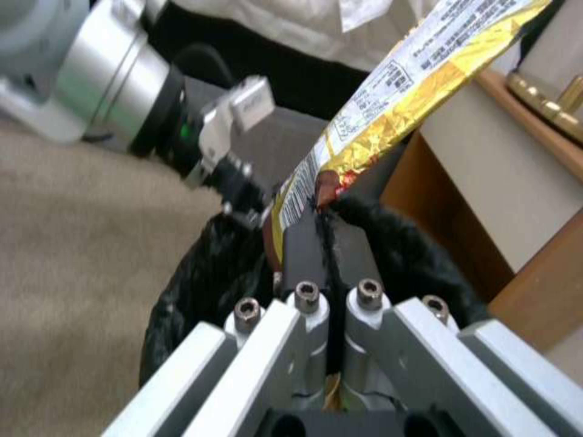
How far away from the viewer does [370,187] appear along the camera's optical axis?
3.239ft

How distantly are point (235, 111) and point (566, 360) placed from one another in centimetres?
90.3

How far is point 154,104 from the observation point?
0.793 ft

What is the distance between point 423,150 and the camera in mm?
838

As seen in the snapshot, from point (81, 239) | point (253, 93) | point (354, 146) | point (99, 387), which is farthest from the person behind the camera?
point (81, 239)

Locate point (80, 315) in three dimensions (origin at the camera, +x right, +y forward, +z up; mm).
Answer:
(-362, 497, -122)

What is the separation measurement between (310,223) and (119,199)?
2.171ft

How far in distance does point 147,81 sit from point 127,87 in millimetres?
15

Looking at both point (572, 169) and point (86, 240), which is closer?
point (572, 169)

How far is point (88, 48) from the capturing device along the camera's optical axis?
21.1cm

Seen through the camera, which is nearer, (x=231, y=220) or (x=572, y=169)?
(x=231, y=220)

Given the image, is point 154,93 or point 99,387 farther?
point 99,387

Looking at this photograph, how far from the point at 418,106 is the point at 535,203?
0.542m

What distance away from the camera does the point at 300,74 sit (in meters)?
0.744

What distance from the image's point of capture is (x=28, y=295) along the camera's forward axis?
48.4 centimetres

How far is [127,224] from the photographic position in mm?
631

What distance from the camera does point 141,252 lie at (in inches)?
23.84

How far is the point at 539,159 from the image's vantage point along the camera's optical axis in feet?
1.663

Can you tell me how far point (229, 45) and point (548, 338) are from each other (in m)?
0.948

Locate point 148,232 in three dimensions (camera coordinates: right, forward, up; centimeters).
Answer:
(-31.4, 63.8, -2.1)

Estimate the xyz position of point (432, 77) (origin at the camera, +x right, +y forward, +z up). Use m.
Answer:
(0.056, 0.117, 0.043)

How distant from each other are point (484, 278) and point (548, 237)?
0.403 m

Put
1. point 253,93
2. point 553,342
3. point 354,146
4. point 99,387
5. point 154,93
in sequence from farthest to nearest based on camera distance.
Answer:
1. point 553,342
2. point 99,387
3. point 253,93
4. point 154,93
5. point 354,146
